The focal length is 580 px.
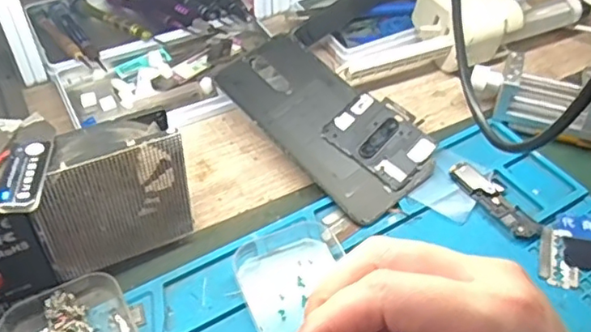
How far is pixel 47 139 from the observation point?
29.1cm

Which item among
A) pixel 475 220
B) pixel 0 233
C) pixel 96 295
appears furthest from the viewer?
pixel 475 220

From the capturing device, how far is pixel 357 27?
0.526 m

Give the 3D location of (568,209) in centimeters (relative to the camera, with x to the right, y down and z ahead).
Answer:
(17.7, 2.8, 37.8)

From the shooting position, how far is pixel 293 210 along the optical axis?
14.93 inches

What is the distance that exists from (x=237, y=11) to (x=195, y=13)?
0.037 m

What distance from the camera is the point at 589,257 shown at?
0.356 m

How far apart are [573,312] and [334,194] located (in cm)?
15.4

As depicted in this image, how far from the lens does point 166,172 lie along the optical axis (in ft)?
1.067

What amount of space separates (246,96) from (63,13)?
0.699 ft

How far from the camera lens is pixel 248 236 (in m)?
0.356

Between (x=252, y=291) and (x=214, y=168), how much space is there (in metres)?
0.112

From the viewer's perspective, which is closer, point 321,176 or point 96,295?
point 96,295

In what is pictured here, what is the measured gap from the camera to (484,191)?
0.380 meters

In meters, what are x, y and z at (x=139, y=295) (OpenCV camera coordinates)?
(-0.087, 0.073, 0.327)

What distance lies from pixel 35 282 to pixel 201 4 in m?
0.297

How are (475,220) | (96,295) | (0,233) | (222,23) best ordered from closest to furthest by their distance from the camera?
(0,233) → (96,295) → (475,220) → (222,23)

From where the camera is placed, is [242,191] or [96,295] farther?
[242,191]

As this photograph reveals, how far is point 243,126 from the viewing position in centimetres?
43.7

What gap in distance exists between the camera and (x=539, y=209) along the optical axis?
376 mm

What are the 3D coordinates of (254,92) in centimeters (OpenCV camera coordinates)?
(-2.9, -5.3, 42.0)

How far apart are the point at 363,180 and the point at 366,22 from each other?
200mm

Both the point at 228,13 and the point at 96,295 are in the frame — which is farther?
the point at 228,13
